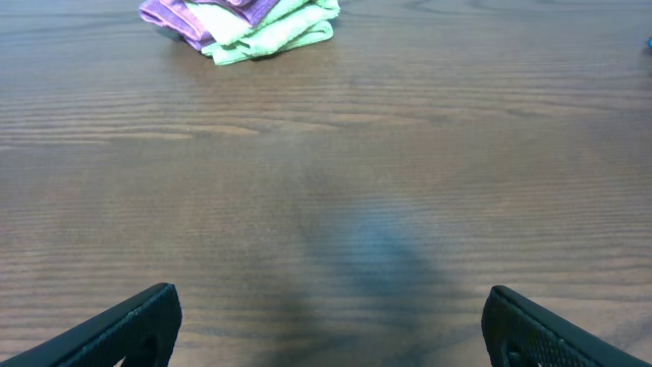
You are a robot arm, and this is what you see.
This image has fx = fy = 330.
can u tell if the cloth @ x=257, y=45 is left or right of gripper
Left, that's it.
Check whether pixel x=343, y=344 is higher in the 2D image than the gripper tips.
No.
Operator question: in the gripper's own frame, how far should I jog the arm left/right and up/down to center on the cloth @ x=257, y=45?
Move the gripper 80 mm left and 49 mm up.
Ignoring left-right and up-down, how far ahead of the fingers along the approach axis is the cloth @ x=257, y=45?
328 mm along the approach axis.
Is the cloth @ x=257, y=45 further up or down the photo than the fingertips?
The cloth @ x=257, y=45 is further up in the photo.
